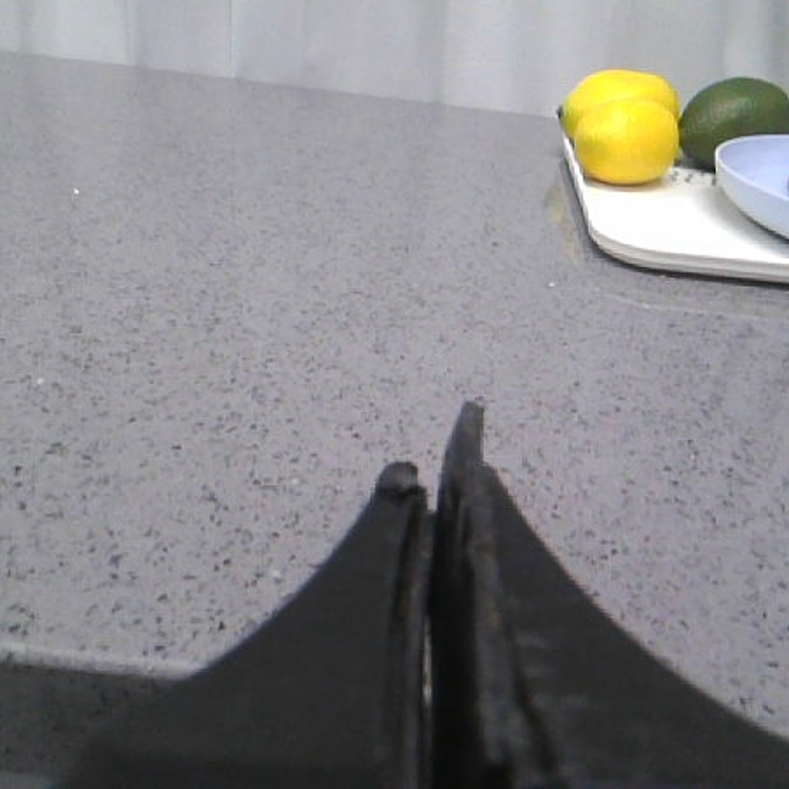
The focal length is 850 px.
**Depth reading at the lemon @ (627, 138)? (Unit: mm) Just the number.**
537

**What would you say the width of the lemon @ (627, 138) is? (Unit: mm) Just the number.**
67

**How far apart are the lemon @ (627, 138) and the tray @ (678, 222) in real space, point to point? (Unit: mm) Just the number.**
67

